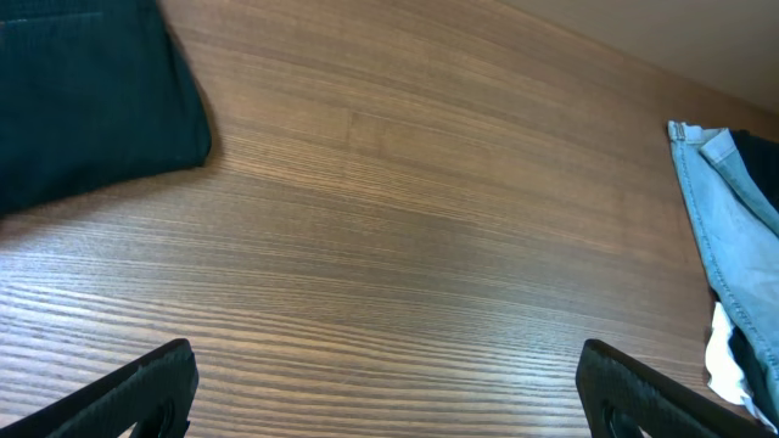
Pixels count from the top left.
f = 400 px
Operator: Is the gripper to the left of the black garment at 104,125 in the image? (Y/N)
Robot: N.
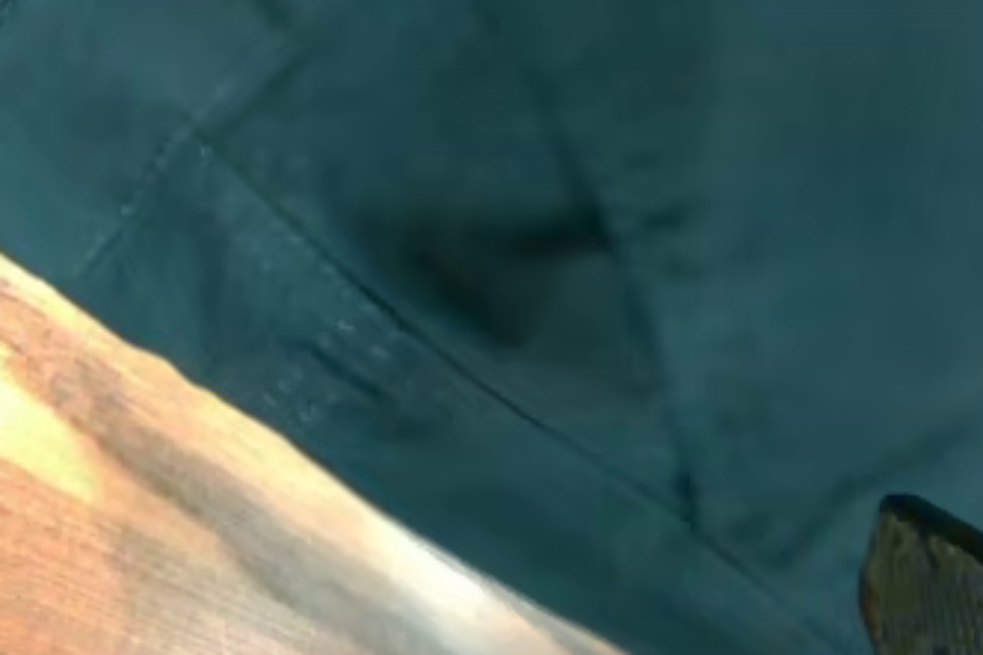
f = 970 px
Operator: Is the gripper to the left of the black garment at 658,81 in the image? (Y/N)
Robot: Y.
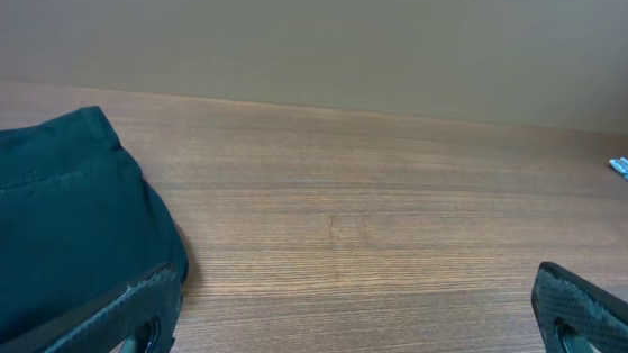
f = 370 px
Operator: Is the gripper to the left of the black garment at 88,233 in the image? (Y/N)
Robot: N.
